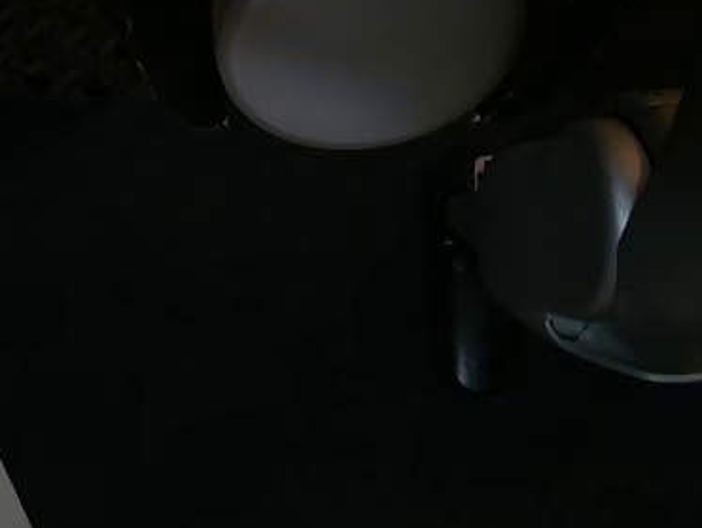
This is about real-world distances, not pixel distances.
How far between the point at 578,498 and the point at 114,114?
0.49 meters

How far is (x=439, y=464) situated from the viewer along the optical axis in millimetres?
605

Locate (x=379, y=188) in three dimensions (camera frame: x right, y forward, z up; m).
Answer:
(0.023, 0.620, 0.062)

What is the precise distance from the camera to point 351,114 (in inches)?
3.47

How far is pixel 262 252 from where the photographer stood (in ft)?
2.03

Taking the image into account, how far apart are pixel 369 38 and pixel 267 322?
545mm

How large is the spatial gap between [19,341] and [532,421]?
0.42 metres

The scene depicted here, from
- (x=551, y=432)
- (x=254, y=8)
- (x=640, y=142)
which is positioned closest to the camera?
(x=254, y=8)

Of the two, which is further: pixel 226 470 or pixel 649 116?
pixel 226 470

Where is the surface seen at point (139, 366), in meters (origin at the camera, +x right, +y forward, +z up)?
(-0.174, 0.615, -0.084)

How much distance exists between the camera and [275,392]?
61.1 cm

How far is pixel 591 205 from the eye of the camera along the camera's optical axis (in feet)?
0.92

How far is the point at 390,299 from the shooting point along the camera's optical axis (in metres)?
0.61

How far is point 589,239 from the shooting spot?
0.930 ft

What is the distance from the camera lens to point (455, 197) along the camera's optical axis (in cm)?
60.3

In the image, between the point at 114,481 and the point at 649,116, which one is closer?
the point at 649,116

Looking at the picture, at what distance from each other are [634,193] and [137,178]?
18.23 inches

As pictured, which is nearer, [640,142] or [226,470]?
[640,142]

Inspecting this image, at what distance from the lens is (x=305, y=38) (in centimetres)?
7.8

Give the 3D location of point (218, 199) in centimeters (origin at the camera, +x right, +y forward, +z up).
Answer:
(-11.1, 62.3, 5.4)

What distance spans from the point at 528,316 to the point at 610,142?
0.10 metres

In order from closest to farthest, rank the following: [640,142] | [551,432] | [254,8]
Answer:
[254,8]
[640,142]
[551,432]

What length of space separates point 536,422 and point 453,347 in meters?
0.09
